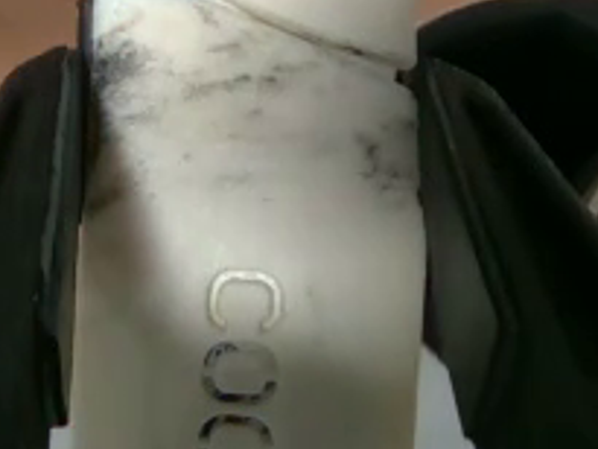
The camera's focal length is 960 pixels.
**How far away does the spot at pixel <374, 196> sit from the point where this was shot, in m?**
Close to 0.119 metres.

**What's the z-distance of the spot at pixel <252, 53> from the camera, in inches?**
Estimated at 4.5 inches.

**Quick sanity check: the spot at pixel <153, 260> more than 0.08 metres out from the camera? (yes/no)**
Yes

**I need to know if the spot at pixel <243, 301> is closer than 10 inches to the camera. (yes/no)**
Yes

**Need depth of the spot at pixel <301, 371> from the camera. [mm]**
It's roughly 120 millimetres from the lens.

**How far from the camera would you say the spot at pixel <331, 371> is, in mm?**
I'd say 120 millimetres.

